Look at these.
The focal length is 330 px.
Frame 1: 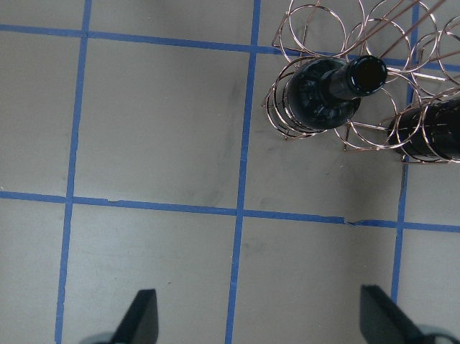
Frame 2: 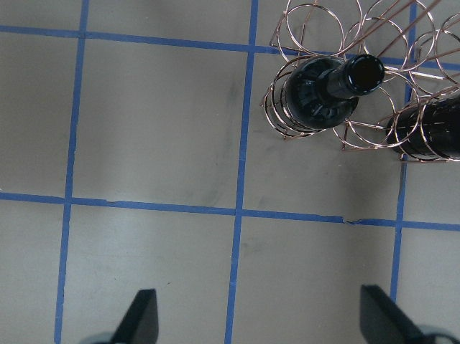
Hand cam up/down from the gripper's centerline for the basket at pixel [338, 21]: Up.
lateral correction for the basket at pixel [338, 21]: Right.
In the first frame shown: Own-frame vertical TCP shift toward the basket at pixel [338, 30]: Up.
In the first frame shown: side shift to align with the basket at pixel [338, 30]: Right by 6 in.
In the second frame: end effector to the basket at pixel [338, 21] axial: 13 in.
